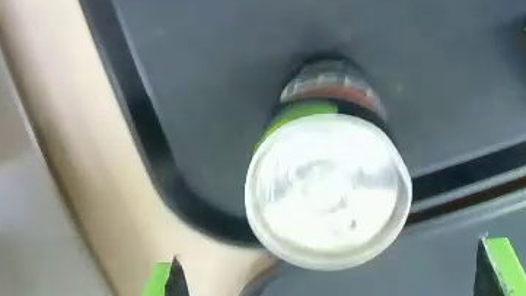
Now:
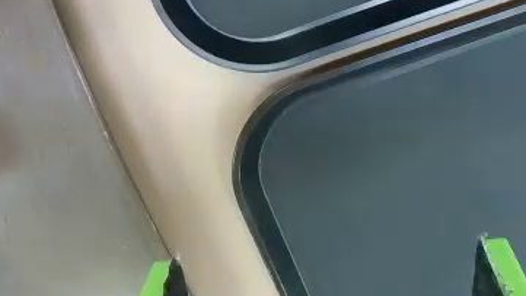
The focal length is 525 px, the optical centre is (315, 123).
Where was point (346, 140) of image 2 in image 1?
out of view
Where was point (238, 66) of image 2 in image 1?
[233, 242]
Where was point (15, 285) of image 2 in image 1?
out of view
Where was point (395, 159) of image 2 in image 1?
out of view
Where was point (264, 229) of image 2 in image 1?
out of view
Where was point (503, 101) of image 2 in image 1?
hidden
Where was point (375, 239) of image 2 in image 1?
out of view
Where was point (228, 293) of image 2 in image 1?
out of view
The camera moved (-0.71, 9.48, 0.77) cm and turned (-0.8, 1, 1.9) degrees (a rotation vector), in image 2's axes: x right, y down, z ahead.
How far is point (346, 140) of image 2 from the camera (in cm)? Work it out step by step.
Same point in image 1: out of view, so can't triangulate
Depth ≈ 30.2 cm
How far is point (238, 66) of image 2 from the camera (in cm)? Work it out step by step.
Same point in image 1: (233, 242)
Lens distortion: small
With the camera's turn undone = (233, 242) rotated by (0.8, -1, -1.9) degrees = (228, 237)
Shift in y = 237 - 66 = 171 px
Pixels from centre = 237 - 123 = 114 px
Depth = (focal length * move down - pixels from centre * move ahead) / shift = (525 * 9.48 - 114 * 0.77) / 171 = (4977 - 87.78) / 171 = 4889.22 / 171 = 28.6 cm
